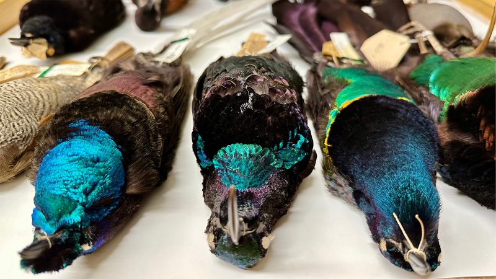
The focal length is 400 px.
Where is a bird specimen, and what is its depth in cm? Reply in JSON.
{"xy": [103, 158], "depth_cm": 27.4}
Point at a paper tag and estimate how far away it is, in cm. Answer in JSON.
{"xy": [66, 70], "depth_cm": 41.6}
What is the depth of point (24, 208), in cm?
32.7
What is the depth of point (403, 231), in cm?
24.9
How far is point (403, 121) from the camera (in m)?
0.29
